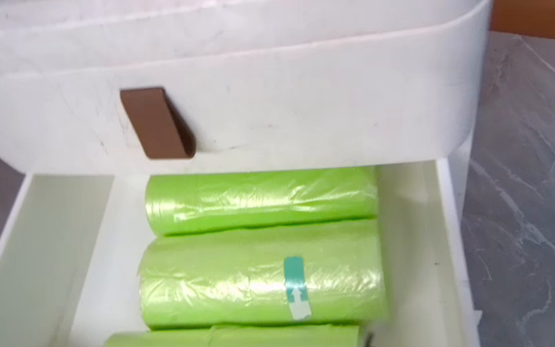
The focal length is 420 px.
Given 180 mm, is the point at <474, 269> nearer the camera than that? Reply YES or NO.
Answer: NO.
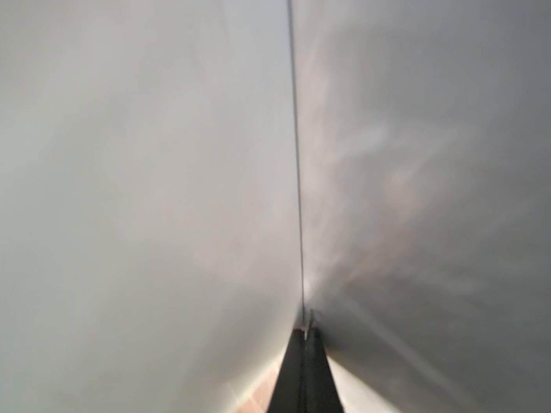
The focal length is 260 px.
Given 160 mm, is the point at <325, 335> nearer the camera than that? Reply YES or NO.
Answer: YES.
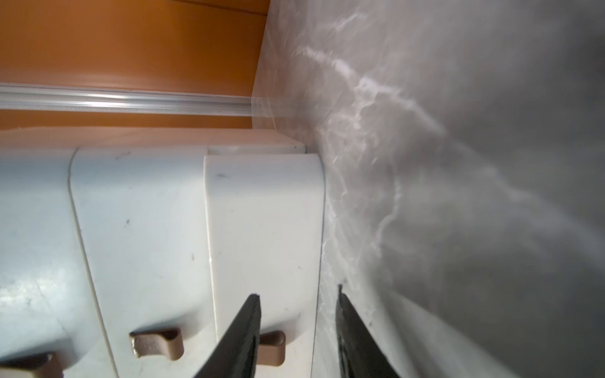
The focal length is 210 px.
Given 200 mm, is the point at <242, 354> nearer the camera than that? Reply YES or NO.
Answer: YES.
